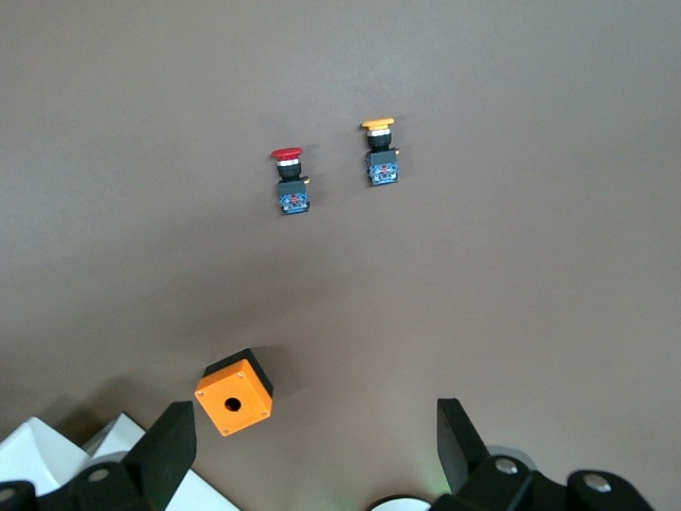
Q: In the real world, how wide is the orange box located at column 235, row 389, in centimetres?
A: 8.9
